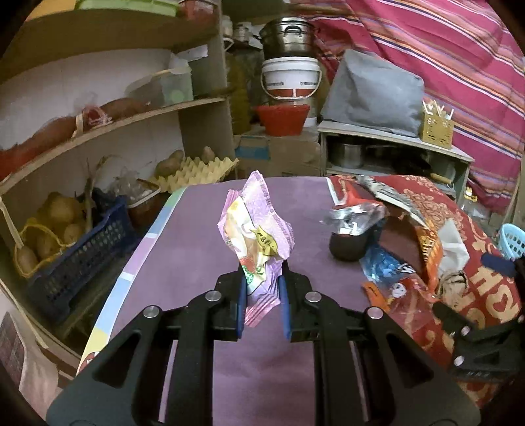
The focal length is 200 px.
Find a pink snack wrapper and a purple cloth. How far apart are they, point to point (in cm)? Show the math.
Pink snack wrapper: at (252, 229), depth ≈ 10.6 cm
Purple cloth: at (263, 375), depth ≈ 14.2 cm
Difference across the image ≈ 14.4 cm
Depth difference = 14.2 − 10.6 = 3.6 cm
Straight-line distance = √(difference across the image² + depth difference²) = √(14.4² + 3.6²) = 14.8 cm
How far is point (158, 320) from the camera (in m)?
0.06
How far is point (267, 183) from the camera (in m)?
0.46
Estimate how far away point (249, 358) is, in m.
0.16
